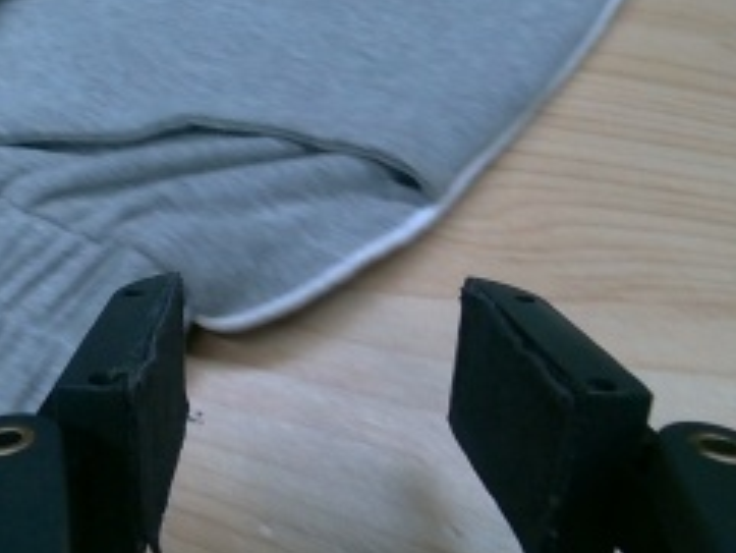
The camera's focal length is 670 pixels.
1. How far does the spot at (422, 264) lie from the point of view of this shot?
Depth: 0.152 meters.
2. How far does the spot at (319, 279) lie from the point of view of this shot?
Depth: 0.129 meters.
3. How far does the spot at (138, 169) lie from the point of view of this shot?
Depth: 0.140 meters.
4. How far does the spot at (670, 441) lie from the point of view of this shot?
Depth: 0.072 meters.
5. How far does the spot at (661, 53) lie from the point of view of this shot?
Depth: 0.199 meters.
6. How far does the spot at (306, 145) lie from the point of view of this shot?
Depth: 0.150 meters.
